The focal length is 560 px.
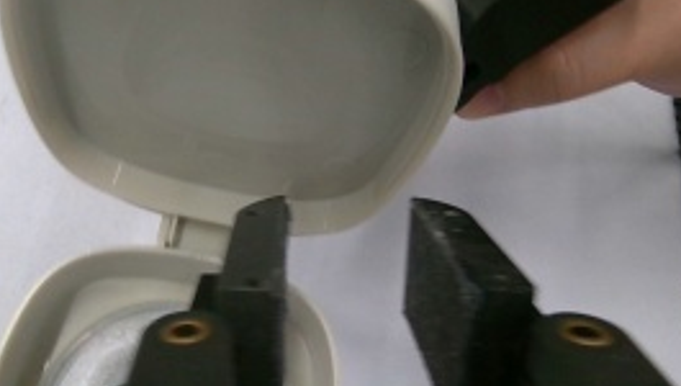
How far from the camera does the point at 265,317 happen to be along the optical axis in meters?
0.076

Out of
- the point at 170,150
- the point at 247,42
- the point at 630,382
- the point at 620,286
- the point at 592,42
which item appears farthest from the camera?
the point at 620,286

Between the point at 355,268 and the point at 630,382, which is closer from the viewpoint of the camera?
the point at 630,382

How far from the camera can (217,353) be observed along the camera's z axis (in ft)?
0.219

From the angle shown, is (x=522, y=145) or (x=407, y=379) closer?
(x=407, y=379)

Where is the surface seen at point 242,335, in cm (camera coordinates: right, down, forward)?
(-1.4, 2.0, 7.6)

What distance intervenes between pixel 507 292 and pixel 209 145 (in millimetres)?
70

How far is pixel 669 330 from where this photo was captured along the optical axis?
0.925ft

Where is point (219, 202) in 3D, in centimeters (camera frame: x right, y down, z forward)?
(-2.9, 0.2, 13.1)

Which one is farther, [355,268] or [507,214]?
[507,214]

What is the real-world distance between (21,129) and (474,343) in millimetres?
232

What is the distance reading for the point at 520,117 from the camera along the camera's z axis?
0.318 meters

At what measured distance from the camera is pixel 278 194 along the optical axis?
13.2 cm

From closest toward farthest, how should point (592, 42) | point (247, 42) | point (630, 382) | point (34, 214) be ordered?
1. point (630, 382)
2. point (247, 42)
3. point (592, 42)
4. point (34, 214)

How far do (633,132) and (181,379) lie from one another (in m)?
0.335

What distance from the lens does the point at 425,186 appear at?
0.281 meters

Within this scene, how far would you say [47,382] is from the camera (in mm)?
122

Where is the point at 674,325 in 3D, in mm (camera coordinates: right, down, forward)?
(164, 66, 284)

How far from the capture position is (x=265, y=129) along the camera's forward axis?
115 mm

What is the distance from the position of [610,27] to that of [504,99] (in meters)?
0.032

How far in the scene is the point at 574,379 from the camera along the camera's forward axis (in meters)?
0.065

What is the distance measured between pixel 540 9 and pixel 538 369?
0.321 ft
